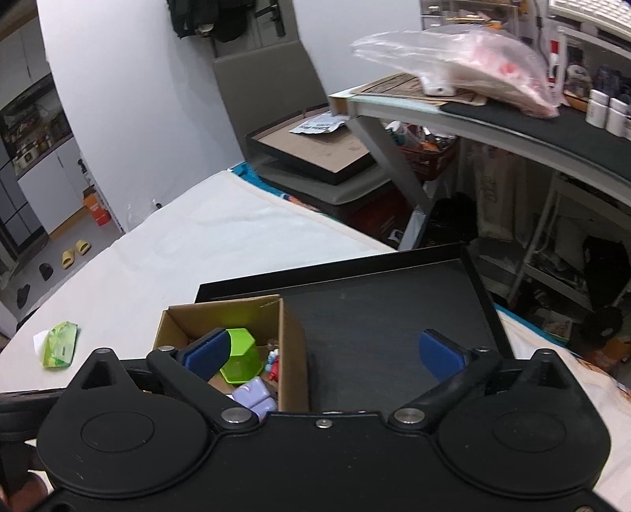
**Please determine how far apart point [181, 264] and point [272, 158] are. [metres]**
0.479

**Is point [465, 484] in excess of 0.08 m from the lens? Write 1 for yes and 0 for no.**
0

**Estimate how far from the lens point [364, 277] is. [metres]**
0.413

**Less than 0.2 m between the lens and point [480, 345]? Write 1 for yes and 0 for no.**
0

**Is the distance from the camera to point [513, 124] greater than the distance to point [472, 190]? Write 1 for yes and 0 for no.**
0

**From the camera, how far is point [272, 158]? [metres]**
0.857

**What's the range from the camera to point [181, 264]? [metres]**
0.519

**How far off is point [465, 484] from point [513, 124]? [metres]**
0.336

